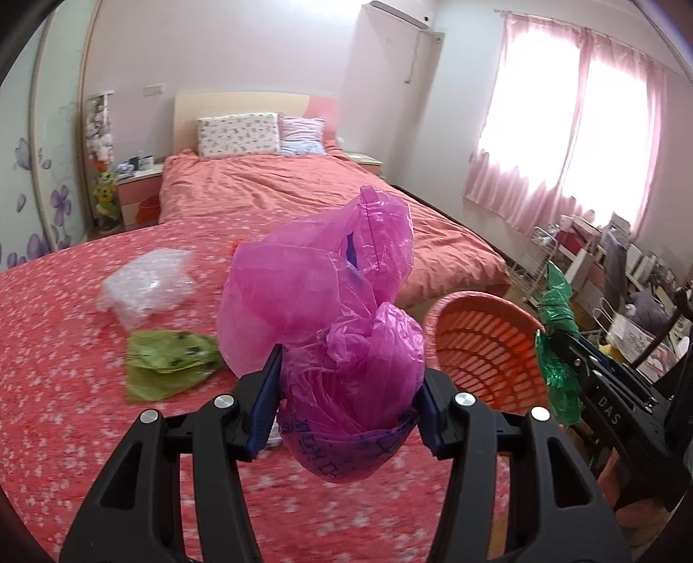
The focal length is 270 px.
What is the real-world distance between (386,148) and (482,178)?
4.029 ft

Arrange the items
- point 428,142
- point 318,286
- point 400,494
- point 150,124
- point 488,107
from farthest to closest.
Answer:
point 428,142 → point 488,107 → point 150,124 → point 400,494 → point 318,286

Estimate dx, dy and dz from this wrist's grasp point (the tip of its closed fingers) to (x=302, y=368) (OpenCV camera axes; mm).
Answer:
(-15, -4, -39)

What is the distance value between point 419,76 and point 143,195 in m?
3.147

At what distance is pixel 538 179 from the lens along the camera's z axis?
5.821ft

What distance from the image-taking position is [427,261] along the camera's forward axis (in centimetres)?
94.0

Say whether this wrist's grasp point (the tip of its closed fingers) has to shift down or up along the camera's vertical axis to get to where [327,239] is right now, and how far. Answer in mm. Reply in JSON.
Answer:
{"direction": "up", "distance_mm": 54}

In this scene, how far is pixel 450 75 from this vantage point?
85.35 inches

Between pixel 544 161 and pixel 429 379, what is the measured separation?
256.2 cm

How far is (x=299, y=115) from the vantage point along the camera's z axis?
6.732 feet

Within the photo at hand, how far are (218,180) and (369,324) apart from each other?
160.7 cm

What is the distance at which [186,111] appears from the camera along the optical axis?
151.6 centimetres

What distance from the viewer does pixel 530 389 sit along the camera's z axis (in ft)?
1.223

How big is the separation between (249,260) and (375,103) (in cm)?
306.7

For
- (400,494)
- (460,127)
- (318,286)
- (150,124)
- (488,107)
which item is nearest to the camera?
(318,286)

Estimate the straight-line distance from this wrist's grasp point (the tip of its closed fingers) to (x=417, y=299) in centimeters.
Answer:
77.5

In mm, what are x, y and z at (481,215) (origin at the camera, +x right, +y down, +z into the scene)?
(1388, -686, 2414)

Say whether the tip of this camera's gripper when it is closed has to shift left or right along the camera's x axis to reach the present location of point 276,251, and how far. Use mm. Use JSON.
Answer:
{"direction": "left", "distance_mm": 31}

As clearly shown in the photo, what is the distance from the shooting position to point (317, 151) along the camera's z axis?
2124mm

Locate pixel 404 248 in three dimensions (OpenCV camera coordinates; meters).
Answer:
(0.028, -0.016, 0.123)

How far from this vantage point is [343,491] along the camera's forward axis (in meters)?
0.155

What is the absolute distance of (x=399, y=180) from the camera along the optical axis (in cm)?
320.3

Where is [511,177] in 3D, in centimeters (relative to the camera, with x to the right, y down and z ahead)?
(153.6, -97.1, 198.6)

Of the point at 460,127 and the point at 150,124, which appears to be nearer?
the point at 150,124

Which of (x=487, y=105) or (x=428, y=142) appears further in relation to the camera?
(x=428, y=142)

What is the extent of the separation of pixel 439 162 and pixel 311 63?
5.720 feet

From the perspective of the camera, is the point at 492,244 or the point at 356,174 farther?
the point at 492,244
